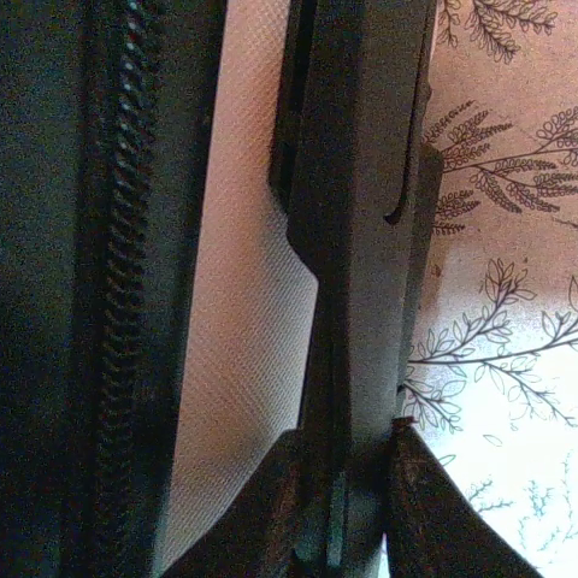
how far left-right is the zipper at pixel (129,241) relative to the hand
3.0 centimetres left or so.

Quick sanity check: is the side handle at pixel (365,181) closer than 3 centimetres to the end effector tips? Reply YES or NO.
NO

